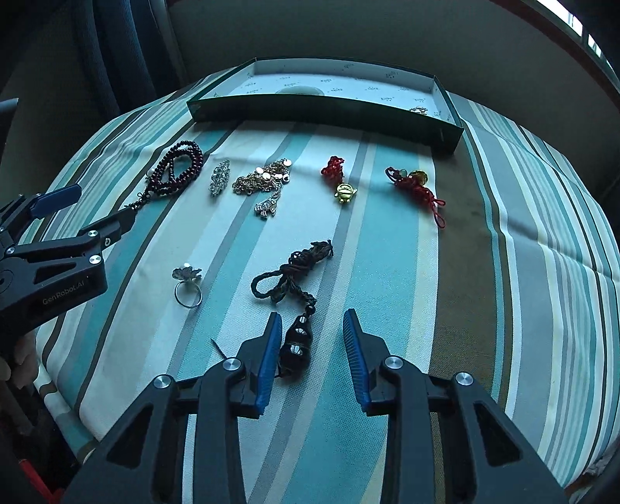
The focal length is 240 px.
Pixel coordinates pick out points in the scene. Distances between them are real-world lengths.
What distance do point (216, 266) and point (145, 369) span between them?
3.38 inches

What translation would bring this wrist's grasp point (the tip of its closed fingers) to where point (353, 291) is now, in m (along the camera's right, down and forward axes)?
(0.022, -0.019, 0.007)

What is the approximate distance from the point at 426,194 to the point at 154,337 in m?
0.215

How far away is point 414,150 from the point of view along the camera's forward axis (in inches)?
7.95

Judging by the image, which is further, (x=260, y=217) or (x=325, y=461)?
(x=260, y=217)

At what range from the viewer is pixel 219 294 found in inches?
5.39

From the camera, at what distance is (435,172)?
0.609 feet

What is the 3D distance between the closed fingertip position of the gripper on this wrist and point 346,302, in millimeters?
22

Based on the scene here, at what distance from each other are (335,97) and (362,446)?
0.893 ft

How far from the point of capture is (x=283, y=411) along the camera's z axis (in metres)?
0.104

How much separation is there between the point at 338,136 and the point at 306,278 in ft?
0.505

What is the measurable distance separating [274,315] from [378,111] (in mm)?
205

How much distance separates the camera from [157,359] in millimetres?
115

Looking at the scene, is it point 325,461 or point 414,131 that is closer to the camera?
point 325,461

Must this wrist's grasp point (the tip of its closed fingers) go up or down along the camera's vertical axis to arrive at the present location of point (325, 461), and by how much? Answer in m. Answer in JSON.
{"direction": "down", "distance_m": 0.067}

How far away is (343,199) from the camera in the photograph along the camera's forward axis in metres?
0.166

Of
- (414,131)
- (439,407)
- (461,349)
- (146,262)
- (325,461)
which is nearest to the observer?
(439,407)

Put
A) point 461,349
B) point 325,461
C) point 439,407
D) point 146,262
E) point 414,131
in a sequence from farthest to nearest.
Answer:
point 414,131, point 146,262, point 461,349, point 325,461, point 439,407

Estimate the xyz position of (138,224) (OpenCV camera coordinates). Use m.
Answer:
(-0.157, -0.032, 0.167)

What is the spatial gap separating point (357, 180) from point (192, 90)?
498mm

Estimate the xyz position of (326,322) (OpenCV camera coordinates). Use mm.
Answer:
(6, 34, 128)

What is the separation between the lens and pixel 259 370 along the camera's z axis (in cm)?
7.7

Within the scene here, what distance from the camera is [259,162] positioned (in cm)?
19.2

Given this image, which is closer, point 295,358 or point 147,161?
point 295,358

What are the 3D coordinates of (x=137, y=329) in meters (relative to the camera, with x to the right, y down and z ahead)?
(-0.120, 0.047, 0.124)

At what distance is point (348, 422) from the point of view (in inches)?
3.96

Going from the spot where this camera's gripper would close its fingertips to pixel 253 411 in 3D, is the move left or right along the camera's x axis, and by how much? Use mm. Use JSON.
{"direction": "left", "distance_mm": 21}
